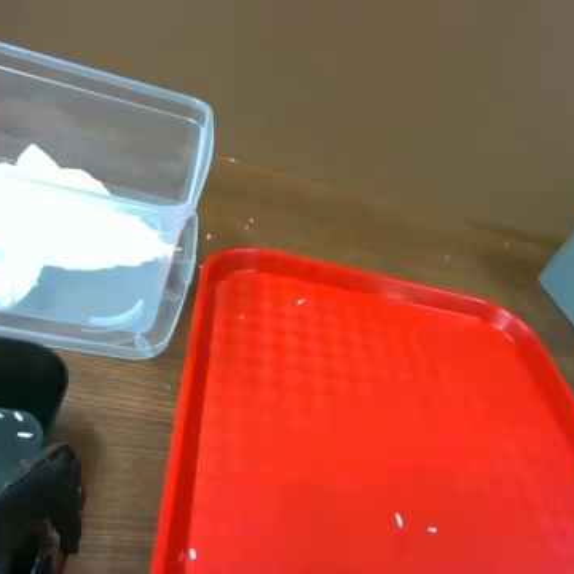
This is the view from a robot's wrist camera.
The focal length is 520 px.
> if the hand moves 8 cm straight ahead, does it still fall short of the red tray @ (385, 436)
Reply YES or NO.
YES
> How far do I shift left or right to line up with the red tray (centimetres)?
right 3.1
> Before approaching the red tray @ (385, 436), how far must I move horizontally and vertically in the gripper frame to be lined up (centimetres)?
right 3.1, down 15.7
